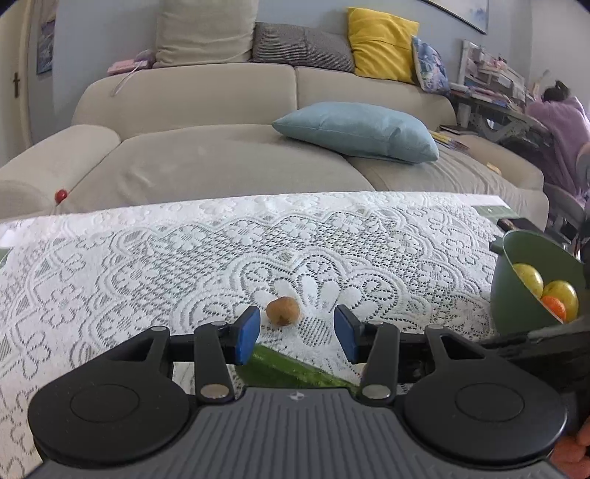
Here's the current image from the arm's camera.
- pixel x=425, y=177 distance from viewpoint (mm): 648
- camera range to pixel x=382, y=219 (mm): 418
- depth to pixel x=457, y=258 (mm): 349
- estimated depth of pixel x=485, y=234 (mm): 418
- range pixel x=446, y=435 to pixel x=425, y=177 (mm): 716
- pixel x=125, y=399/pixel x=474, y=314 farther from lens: pixel x=474, y=314
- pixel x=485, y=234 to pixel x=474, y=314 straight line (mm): 237
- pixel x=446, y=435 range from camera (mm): 39
